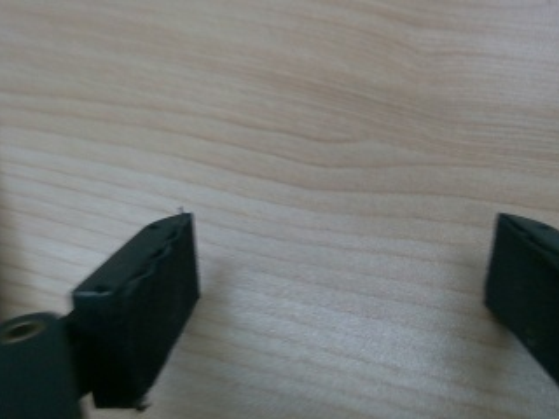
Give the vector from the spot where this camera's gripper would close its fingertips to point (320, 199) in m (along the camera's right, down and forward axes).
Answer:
(-0.005, -0.009, 0.006)

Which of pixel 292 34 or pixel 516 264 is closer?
pixel 516 264

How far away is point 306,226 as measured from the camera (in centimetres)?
11.3

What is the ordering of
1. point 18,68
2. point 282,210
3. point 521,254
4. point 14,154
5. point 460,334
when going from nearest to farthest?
point 521,254, point 460,334, point 282,210, point 14,154, point 18,68

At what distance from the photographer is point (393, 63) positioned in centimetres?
14.1

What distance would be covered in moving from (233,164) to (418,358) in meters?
0.080

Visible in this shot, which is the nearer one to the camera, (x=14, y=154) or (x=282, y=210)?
(x=282, y=210)

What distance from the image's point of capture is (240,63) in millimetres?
148

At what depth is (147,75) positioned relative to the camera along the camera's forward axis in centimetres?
14.9

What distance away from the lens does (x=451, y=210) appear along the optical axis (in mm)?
111

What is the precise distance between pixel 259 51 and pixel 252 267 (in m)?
0.089

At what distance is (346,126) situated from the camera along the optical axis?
0.129m

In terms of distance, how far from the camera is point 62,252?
117 millimetres

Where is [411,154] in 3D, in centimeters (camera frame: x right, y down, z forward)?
(4.3, -1.8, 12.2)

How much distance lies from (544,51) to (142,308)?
0.537 feet

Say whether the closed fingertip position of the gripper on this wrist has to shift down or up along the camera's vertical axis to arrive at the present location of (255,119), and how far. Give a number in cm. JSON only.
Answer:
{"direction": "up", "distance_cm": 3.8}

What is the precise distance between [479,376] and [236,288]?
0.066 meters

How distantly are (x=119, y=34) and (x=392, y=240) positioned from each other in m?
0.139

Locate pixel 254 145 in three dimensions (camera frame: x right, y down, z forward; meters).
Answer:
(-0.008, -0.021, 0.129)

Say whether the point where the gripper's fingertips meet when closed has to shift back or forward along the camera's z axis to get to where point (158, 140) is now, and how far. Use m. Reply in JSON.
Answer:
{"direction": "forward", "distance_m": 0.023}

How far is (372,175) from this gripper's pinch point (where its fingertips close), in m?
0.022

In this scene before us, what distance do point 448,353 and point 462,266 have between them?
2.4cm

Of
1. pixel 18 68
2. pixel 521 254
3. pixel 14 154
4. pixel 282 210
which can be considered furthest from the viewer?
pixel 18 68

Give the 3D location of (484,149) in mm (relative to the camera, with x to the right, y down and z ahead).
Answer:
(68, -20, 120)

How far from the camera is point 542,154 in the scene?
0.383 feet

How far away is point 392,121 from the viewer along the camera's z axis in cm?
12.9

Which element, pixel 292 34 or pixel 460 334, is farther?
pixel 292 34
